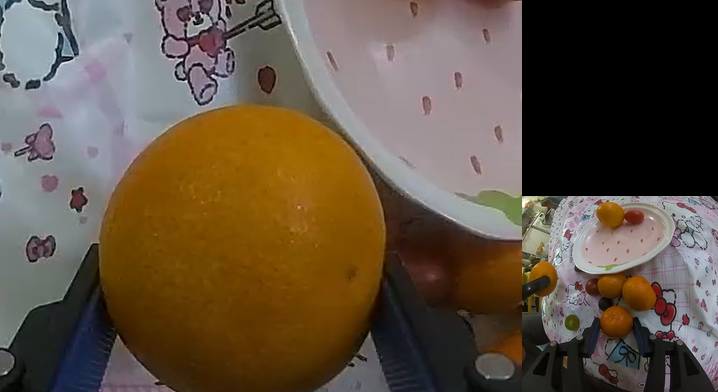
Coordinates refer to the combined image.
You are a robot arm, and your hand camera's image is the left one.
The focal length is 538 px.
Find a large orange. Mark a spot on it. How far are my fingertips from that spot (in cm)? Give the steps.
Where the fingertips would meet: pixel (242, 265), depth ≈ 13.1 cm
Large orange: pixel (240, 254), depth ≈ 8.8 cm
Forward = object depth − fingertip depth = 8.8 − 13.1 = -4.3 cm
Right of the fingertips ≈ 0.0 cm
Down from the fingertips ≈ -1.3 cm
Distance = √(forward² + right² + down²) = √((-4.3)² + 0.0² + (-1.3)²) = 4.5 cm
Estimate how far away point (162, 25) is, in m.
0.191
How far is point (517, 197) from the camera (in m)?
0.203
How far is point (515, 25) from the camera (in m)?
0.252
